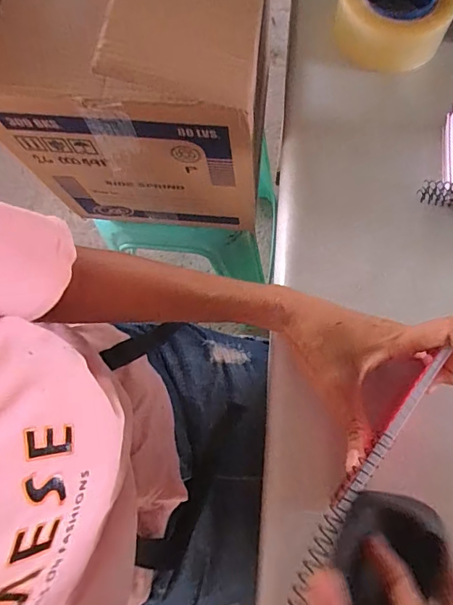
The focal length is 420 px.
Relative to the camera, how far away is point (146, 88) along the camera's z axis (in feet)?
1.209

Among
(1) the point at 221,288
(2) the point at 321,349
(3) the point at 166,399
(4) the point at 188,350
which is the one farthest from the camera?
(4) the point at 188,350

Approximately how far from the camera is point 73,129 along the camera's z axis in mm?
428

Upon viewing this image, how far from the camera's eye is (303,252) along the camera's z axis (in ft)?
1.266

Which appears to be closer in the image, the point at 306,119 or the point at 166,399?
the point at 306,119

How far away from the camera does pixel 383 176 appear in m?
0.386

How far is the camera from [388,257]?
373 mm

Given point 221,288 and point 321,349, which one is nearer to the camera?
point 321,349

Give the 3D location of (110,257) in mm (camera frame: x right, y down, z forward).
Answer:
(-99, -41, 373)

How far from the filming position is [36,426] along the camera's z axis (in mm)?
237

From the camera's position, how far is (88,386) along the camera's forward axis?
0.288m

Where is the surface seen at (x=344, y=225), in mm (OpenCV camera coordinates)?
(112, -74, 385)

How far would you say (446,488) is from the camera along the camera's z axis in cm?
33.4

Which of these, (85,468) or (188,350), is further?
(188,350)

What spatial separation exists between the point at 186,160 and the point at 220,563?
0.439 meters

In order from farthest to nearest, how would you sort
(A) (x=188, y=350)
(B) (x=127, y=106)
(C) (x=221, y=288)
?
1. (A) (x=188, y=350)
2. (B) (x=127, y=106)
3. (C) (x=221, y=288)

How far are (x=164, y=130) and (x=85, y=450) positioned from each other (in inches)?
11.73

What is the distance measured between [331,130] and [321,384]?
0.249 m

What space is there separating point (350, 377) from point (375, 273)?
117mm

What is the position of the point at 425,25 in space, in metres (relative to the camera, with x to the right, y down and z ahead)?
(0.196, -0.272, 0.367)

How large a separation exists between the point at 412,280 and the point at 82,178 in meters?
0.409

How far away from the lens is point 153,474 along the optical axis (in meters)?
0.394

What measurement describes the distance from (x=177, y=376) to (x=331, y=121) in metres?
0.326
